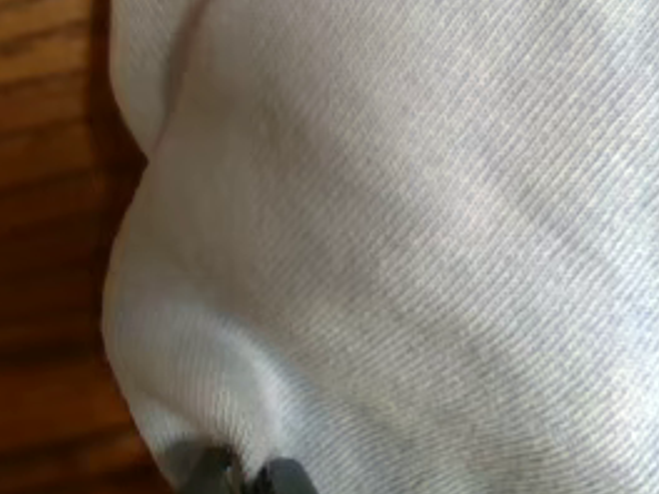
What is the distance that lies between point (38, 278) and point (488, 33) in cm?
5.8

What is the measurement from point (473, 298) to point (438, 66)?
24 mm

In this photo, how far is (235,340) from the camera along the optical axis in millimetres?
91

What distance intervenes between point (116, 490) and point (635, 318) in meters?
0.063

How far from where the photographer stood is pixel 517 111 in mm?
83

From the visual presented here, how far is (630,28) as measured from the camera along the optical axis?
0.275ft

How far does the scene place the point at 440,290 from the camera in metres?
0.084

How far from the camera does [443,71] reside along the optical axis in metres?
0.083

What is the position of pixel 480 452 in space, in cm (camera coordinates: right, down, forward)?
(1.6, 2.2, 8.9)

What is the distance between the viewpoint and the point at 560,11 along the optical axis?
3.27 inches

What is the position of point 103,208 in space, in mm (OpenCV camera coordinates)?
(-27, -5, 95)

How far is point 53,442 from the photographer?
0.097 metres

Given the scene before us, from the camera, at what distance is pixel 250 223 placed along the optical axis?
0.086 m

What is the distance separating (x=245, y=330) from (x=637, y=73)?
0.160 ft

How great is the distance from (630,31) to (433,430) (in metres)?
0.046

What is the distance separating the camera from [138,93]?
0.090m

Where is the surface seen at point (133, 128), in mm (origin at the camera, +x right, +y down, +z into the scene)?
(-23, -14, 91)

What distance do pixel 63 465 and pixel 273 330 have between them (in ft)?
0.108
